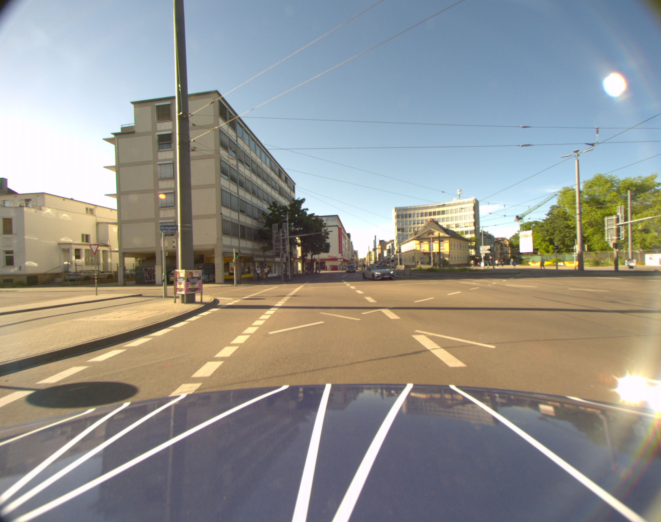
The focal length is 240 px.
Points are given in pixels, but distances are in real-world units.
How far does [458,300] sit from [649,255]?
176ft

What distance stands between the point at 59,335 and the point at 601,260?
7327 cm

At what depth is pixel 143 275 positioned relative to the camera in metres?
27.4

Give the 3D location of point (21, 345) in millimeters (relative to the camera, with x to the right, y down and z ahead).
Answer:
(-6339, 1727, 4889)

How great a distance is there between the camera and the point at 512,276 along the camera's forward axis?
73.8 feet

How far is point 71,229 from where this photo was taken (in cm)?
3232

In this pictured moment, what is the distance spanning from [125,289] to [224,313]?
21.4m

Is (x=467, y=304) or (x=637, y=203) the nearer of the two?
(x=467, y=304)

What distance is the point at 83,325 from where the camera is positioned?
6.26 metres

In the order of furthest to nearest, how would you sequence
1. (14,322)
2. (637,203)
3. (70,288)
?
1. (637,203)
2. (70,288)
3. (14,322)

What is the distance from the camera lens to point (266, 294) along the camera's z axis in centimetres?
1394

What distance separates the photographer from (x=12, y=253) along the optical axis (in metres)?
30.7

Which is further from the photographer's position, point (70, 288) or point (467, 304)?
point (70, 288)

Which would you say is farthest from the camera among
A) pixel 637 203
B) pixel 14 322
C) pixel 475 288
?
pixel 637 203

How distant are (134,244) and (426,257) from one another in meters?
69.0

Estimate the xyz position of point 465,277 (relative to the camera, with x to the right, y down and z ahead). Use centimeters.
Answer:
(1327, 166, 2370)

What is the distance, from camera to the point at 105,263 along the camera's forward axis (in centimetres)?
3587

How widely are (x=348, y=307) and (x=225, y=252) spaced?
19757 millimetres

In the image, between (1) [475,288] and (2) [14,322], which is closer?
(2) [14,322]

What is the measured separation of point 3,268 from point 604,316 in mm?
49616

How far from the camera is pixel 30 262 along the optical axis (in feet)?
91.6

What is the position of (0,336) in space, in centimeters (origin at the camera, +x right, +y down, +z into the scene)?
(-835, 190, 602)

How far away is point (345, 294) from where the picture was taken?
1323cm
